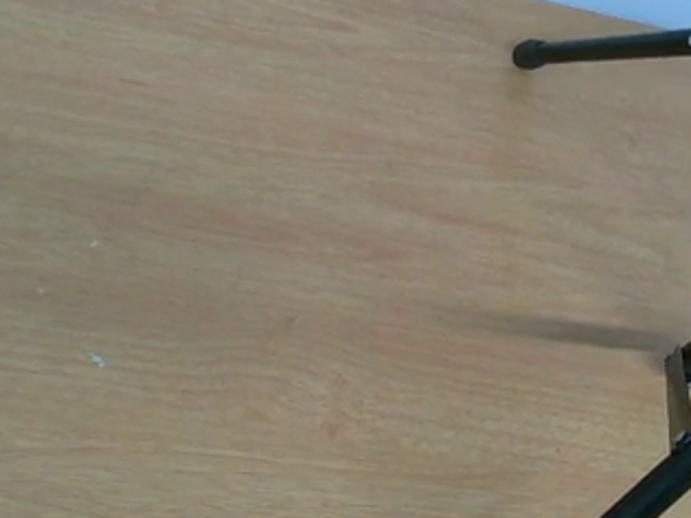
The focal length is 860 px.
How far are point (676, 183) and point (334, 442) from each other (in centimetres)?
28.3

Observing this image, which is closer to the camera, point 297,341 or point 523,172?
point 297,341

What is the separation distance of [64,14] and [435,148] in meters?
0.219

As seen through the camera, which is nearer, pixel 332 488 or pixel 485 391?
pixel 332 488

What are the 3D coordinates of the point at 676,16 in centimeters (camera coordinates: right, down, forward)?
(22.9, -16.7, 59.7)

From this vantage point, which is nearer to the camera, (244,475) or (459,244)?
(244,475)

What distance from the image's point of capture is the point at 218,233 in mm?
430

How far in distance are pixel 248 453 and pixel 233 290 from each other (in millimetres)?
82

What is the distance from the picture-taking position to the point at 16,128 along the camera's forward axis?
43.4cm

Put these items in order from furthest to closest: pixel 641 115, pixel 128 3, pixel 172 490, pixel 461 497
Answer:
pixel 641 115 → pixel 128 3 → pixel 461 497 → pixel 172 490

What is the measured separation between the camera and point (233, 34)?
0.502 meters

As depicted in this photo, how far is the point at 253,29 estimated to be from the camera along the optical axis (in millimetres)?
508

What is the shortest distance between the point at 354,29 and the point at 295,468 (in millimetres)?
277

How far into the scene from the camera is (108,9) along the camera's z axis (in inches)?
19.23

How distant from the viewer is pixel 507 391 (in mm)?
424

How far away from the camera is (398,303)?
17.12 inches

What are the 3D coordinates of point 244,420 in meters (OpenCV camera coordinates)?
(-0.045, 0.072, 0.384)

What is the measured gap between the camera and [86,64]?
0.465 meters

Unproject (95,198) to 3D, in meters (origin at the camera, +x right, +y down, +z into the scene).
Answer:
(-0.123, -0.029, 0.424)

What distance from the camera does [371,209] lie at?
462mm

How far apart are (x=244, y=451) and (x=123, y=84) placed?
0.695 ft

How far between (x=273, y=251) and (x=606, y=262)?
0.622ft

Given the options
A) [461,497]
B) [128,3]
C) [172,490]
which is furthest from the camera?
[128,3]
